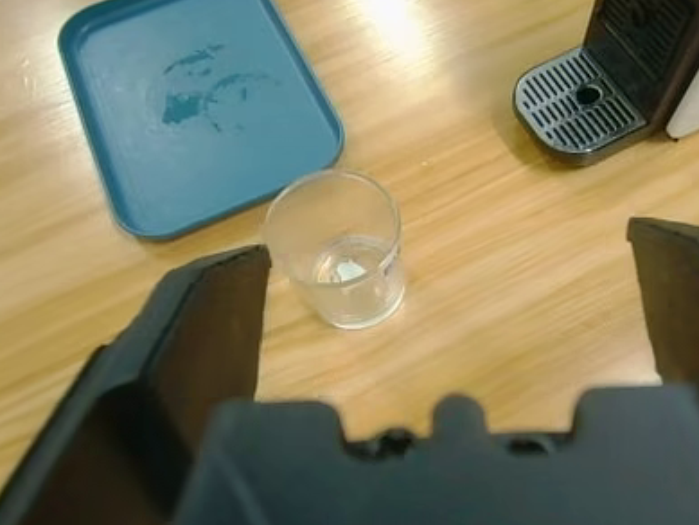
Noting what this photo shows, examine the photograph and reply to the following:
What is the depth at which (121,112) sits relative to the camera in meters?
0.457

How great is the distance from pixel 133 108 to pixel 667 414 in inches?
18.52

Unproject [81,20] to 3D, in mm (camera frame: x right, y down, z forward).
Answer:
(-217, -199, 495)

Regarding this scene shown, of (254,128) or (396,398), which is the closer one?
(396,398)

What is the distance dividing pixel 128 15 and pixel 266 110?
163mm

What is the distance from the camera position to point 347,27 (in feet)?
1.521

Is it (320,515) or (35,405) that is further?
(35,405)

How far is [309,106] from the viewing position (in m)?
0.432

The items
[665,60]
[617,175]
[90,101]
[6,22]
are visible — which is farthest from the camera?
[6,22]

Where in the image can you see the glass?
[338,249]

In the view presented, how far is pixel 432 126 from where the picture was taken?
0.411 metres

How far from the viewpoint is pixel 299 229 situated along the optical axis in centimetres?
36.9

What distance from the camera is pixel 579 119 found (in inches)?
14.35

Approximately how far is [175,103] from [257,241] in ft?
0.469

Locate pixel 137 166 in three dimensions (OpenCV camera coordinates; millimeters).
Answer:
(-154, -70, 433)

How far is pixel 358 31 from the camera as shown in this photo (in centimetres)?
46.1

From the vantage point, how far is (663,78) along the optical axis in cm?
32.2

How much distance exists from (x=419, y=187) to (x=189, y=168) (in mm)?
171
